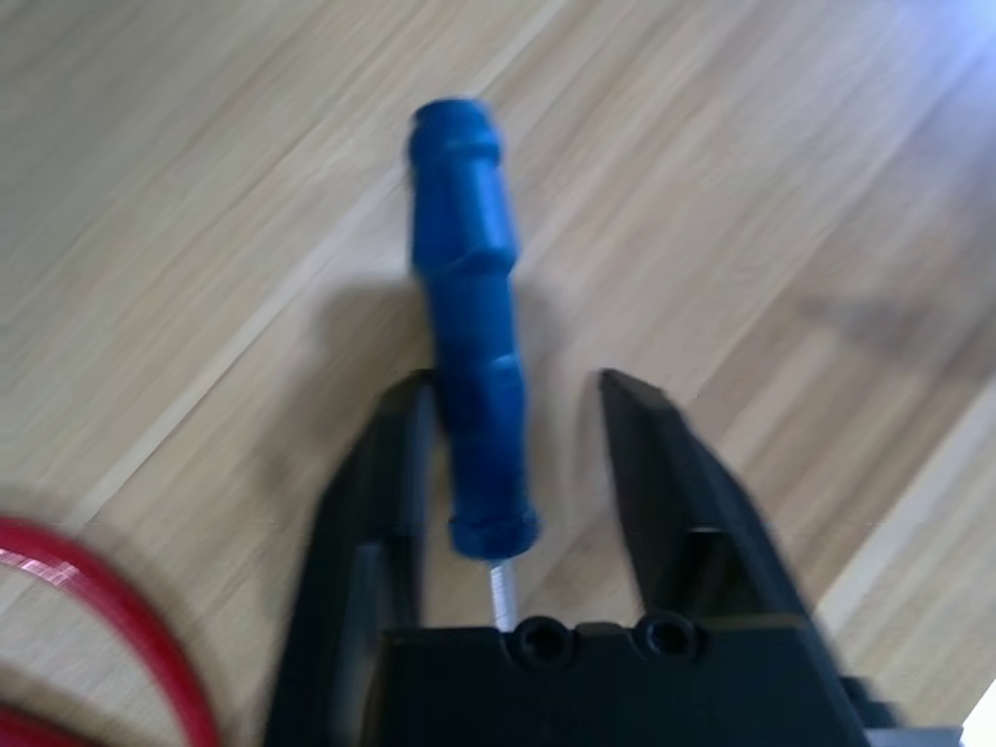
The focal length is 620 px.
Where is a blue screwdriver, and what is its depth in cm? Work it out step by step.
Pixel: (469, 319)
Edge pixels: (454, 100), (488, 563)
Size in pixels = sqrt((488 - 454)**2 + (563 - 100)**2) = 464 px
True size ~ 9.0 cm
Distance from the camera = focal length * true size / size in pixels = 620 * 9.0 / 464 = 12.0 cm
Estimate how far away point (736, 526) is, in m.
0.083
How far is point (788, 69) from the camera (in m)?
0.141
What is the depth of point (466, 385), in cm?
11.7
